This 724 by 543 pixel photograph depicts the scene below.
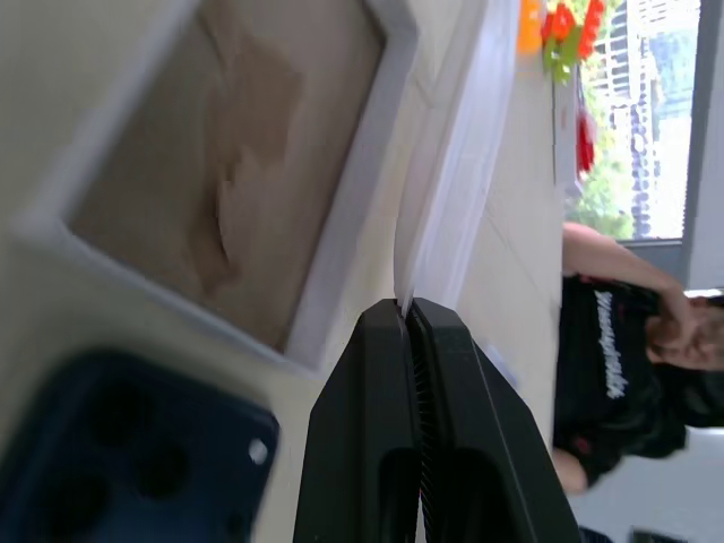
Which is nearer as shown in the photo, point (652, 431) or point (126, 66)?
point (126, 66)

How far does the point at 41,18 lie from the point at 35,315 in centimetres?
6.2

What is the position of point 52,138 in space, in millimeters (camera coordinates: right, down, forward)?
(-65, -29, 92)

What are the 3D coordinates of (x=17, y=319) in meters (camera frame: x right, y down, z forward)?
(-0.071, 0.009, 0.089)

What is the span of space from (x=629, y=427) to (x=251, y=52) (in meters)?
1.01

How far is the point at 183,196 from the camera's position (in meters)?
0.12

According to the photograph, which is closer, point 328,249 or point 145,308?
point 145,308

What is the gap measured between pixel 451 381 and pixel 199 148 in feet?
0.31

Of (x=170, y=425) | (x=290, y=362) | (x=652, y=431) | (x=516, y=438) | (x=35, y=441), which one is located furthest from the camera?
(x=652, y=431)

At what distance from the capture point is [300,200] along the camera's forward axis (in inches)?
6.25

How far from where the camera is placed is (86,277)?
0.322 ft

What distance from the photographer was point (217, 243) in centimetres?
12.8

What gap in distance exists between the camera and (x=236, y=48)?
0.13 m

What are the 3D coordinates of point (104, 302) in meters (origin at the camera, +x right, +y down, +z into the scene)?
(-0.060, 0.006, 0.102)

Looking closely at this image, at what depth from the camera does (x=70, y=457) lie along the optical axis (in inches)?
3.69

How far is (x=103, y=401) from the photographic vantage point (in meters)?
0.10

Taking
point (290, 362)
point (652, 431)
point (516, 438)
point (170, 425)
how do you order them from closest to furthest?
point (516, 438) → point (170, 425) → point (290, 362) → point (652, 431)

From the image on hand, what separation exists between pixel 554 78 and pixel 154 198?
54.6 cm

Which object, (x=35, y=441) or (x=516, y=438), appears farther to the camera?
(x=35, y=441)

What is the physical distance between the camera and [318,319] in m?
0.17

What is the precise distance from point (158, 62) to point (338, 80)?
83 millimetres

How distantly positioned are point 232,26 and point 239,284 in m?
0.08

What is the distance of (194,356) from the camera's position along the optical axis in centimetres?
12.3
